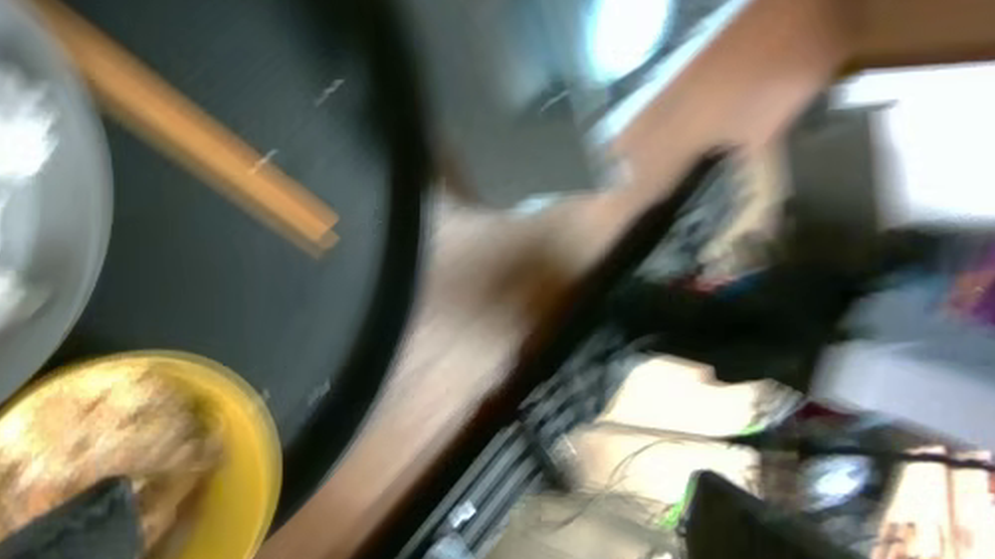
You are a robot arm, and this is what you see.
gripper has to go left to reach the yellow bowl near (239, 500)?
yes
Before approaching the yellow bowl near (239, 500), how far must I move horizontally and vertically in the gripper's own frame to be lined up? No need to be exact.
79 mm left / 143 mm down
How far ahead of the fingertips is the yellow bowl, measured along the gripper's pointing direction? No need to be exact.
around 145 mm
